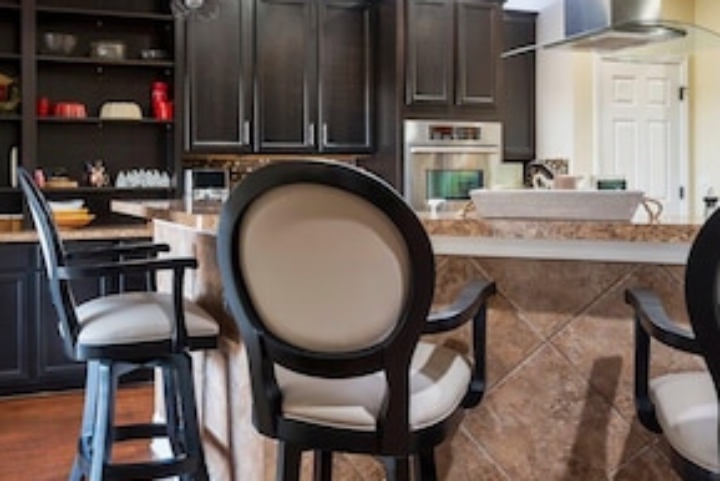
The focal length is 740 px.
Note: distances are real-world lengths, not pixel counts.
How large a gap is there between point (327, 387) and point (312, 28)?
4077mm

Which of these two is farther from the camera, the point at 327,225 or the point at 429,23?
the point at 429,23

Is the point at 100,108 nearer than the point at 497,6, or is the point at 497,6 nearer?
the point at 100,108

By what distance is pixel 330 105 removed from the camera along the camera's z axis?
5316 mm

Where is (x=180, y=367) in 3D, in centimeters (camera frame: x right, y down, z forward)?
(-56, 39, 227)

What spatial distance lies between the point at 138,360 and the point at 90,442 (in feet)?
1.37

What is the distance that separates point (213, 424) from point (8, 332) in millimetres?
1935

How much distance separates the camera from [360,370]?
1461 mm

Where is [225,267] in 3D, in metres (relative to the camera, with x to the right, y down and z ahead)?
(-0.28, 0.05, 1.50)

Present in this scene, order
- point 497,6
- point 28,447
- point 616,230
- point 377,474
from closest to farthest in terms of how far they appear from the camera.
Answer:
point 616,230 → point 377,474 → point 28,447 → point 497,6

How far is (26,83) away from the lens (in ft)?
13.7

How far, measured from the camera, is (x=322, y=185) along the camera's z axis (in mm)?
1412

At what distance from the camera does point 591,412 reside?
182 cm

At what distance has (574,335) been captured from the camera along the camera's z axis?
1.82m

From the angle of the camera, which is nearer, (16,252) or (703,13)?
(16,252)

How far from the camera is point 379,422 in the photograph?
149cm

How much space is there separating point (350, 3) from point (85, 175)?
7.39ft

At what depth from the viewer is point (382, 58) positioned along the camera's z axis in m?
5.36

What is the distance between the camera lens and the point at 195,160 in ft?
16.4

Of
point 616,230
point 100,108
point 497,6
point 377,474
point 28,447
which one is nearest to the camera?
point 616,230

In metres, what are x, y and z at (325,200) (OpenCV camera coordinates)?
(-0.07, -0.08, 1.43)

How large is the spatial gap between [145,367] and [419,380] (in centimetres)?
113

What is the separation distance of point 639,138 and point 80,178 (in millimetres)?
4085
